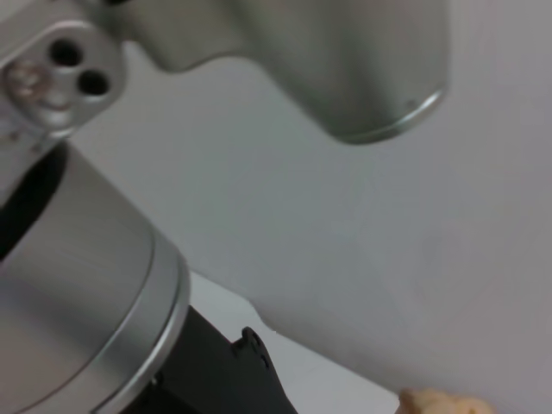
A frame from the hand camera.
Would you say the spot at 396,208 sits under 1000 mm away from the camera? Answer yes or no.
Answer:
yes
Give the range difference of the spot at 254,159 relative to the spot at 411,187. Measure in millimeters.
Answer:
63 mm
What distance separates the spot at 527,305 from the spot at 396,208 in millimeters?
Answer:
120 mm
